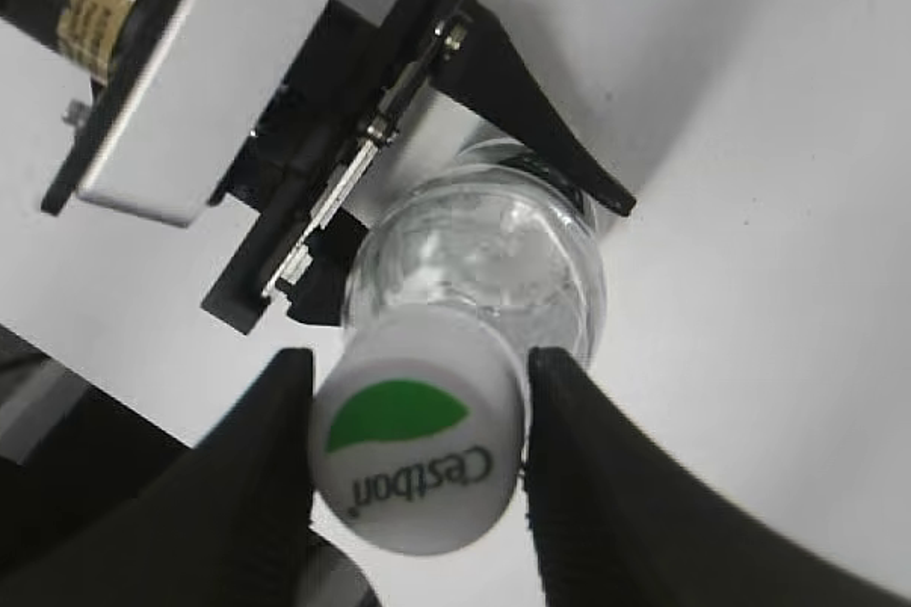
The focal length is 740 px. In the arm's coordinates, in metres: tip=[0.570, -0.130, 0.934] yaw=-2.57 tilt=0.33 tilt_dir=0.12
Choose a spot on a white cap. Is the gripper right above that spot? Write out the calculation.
White cap: at (419, 412)
Where the gripper would land: (424, 408)
Gap right in the picture ≈ 0.005 m
Gap up in the picture ≈ 0.012 m
Picture right, in the arm's axes = (cos(yaw), sin(yaw)) = (cos(-2.57), sin(-2.57)) = (-0.841, -0.541)
Picture up, in the arm's axes = (-sin(yaw), cos(yaw)) = (0.541, -0.841)
Move = gap right * picture right + gap up * picture up = 0.005 * (-0.841, -0.541) + 0.012 * (0.541, -0.841) = (0.002, -0.013) m
Target = tip + move = (0.570, -0.130) + (0.002, -0.013) = (0.572, -0.143) m
Distance to move = sqrt(0.002^2 + (-0.013)^2) = 0.013 m
Lined up (within 0.02 m)? 0.013 < 0.02, so yes
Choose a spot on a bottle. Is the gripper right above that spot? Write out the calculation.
Bottle: at (479, 272)
Where the gripper would land: (424, 408)
Gap right in the picture ≈ 0.003 m
Gap up in the picture ≈ 0.016 m
Picture right, in the arm's axes = (cos(yaw), sin(yaw)) = (cos(-2.57), sin(-2.57)) = (-0.841, -0.541)
Picture up, in the arm's axes = (-sin(yaw), cos(yaw)) = (0.541, -0.841)
Move = gap right * picture right + gap up * picture up = 0.003 * (-0.841, -0.541) + 0.016 * (0.541, -0.841) = (0.006, -0.015) m
Target = tip + move = (0.570, -0.130) + (0.006, -0.015) = (0.576, -0.145) m
Distance to move = sqrt(0.006^2 + (-0.015)^2) = 0.016 m
Lined up (within 0.02 m)? 0.016 < 0.02, so yes
